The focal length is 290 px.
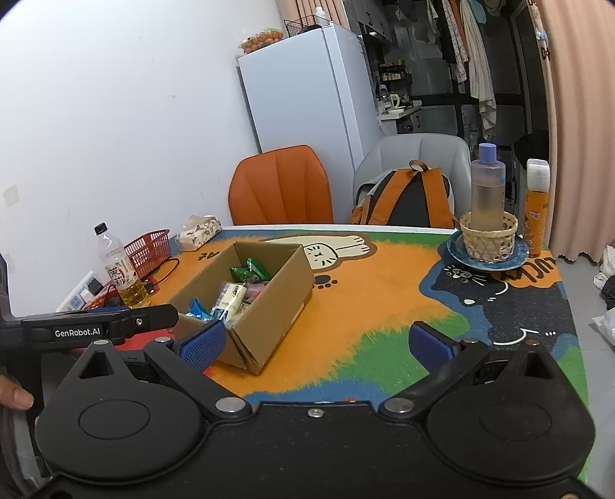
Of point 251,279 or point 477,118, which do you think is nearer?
point 251,279

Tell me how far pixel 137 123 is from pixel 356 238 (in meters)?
0.905

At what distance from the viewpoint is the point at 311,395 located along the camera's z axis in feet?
1.095

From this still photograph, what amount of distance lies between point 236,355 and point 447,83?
3445mm

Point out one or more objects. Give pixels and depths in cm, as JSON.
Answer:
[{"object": "blue plate", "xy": [482, 265], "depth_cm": 42.8}, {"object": "frosted bottle", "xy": [487, 184], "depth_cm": 39.7}, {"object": "woven basket", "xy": [488, 235], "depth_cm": 41.1}]

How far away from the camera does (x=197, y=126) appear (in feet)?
3.608

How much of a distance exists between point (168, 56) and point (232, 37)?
0.452 metres

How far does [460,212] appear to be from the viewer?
2.667 ft

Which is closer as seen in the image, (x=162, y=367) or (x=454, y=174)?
(x=162, y=367)

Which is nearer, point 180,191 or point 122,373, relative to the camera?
point 122,373

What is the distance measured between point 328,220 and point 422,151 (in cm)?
52.9

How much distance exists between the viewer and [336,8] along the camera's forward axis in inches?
47.78

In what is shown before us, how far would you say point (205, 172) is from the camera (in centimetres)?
117.3

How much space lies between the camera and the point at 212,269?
490mm

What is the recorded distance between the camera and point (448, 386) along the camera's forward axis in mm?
62

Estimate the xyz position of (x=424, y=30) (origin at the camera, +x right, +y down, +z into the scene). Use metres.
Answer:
(1.261, -2.564, 2.384)

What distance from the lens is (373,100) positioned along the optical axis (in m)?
1.453

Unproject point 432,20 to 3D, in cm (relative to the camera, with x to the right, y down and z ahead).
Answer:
(102.1, -203.3, 173.0)
